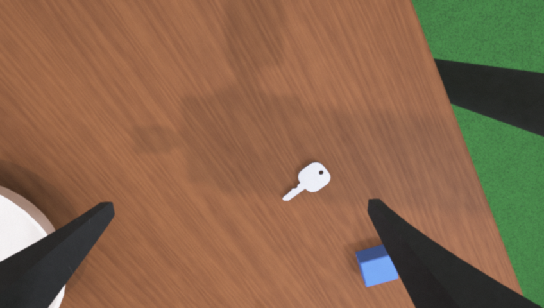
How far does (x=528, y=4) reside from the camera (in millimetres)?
991

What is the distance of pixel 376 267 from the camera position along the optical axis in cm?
27.4

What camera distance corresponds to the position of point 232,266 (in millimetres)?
287

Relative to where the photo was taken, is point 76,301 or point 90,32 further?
point 76,301

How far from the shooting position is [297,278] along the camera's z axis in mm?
295

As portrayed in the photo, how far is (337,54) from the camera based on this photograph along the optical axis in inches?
8.95

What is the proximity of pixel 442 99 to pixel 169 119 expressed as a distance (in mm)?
206

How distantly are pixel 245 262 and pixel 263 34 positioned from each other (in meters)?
0.19

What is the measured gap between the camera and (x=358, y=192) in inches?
10.47

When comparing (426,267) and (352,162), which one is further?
(352,162)

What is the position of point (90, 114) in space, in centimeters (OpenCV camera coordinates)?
(-13.3, -2.9, 23.5)

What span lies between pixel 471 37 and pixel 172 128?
1.11 meters

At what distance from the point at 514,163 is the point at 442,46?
53.4 cm

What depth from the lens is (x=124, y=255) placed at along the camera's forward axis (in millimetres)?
279

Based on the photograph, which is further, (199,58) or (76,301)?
(76,301)

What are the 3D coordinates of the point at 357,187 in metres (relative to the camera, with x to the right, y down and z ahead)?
(0.071, 0.027, 0.264)

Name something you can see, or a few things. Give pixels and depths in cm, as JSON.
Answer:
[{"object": "key", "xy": [310, 179], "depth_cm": 25.7}, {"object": "block", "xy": [376, 265], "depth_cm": 27.3}]

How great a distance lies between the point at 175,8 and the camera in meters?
0.21
